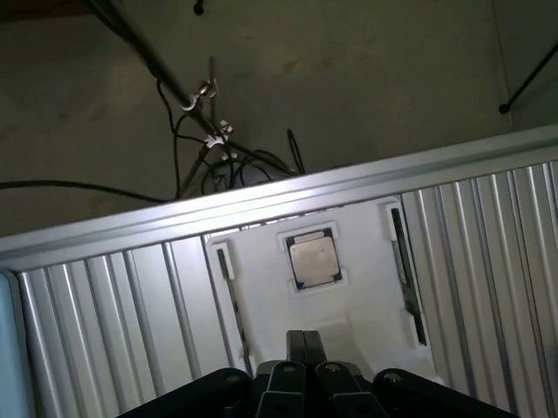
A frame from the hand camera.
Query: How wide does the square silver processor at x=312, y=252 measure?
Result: 4.2 cm
